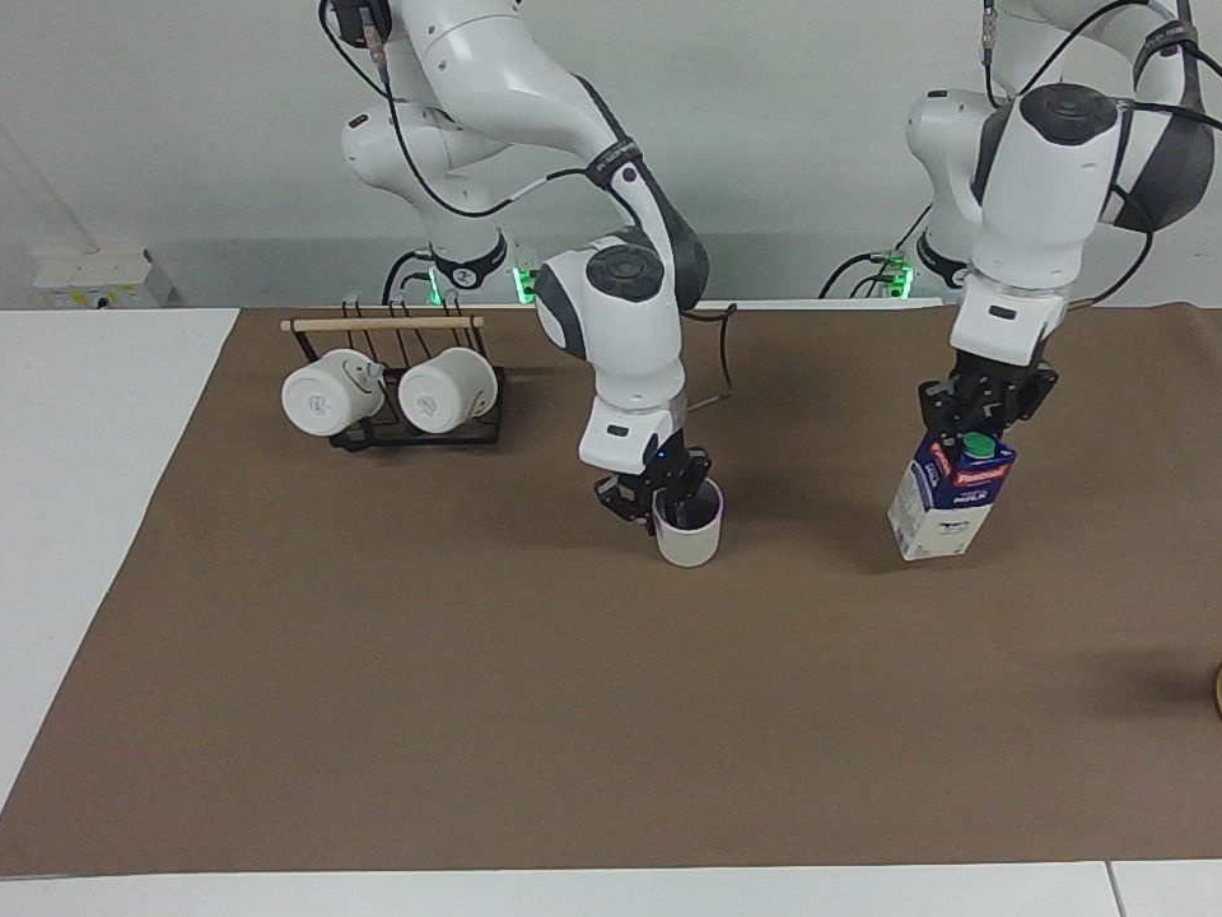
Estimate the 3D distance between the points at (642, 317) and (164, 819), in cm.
71.0
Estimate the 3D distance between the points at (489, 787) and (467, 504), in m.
0.361
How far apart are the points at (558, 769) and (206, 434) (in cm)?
69.4
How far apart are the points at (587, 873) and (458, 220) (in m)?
0.919
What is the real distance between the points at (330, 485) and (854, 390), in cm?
74.0
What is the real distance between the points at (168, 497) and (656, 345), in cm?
75.3
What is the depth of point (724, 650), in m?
0.916
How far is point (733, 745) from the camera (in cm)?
85.2
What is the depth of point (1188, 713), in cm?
88.0
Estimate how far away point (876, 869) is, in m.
0.783
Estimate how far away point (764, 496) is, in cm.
104.3
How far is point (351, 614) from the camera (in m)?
0.930
